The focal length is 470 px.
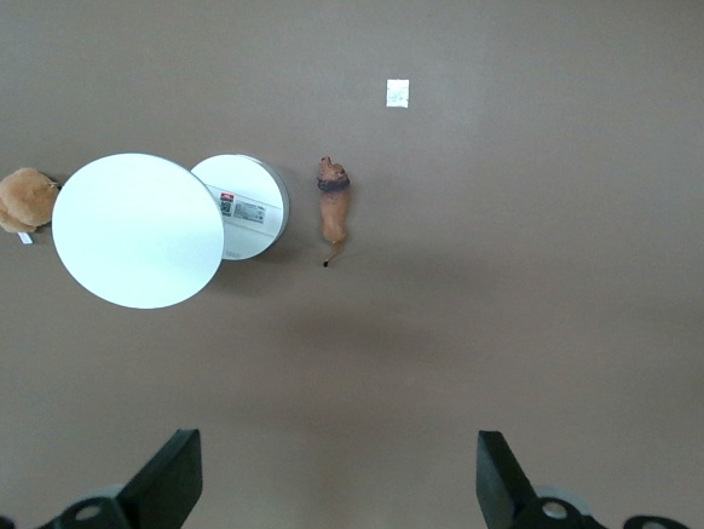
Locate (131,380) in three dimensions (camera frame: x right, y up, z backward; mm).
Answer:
(-285, -150, -614)

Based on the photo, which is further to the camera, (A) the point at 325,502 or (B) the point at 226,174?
(A) the point at 325,502

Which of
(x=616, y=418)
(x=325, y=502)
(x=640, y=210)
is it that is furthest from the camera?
(x=325, y=502)

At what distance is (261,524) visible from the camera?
656 millimetres

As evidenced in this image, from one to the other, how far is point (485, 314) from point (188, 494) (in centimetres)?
47.9

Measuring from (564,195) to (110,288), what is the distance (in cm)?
47.3

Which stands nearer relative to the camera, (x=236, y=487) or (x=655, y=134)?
(x=655, y=134)

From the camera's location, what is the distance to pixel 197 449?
0.501ft

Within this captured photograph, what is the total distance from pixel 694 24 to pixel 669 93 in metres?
0.072

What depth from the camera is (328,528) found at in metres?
0.652

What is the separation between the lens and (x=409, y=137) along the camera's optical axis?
1.737ft

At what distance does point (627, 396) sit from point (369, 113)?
0.480 meters

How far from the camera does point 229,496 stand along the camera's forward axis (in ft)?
2.125

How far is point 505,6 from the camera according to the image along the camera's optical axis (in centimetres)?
49.3

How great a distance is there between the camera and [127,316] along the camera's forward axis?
59.4 centimetres

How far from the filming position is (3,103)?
1.782ft

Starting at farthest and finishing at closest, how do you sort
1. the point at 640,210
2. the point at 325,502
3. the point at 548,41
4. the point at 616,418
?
1. the point at 325,502
2. the point at 616,418
3. the point at 640,210
4. the point at 548,41

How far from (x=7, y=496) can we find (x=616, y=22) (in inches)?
38.28

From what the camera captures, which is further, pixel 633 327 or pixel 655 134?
pixel 633 327

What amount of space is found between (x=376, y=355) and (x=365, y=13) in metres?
0.394

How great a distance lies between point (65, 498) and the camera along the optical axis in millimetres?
659

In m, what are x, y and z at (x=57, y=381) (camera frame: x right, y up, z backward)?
(-0.382, -0.152, -0.619)

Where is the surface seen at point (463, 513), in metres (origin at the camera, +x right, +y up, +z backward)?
(0.154, -0.343, -0.635)
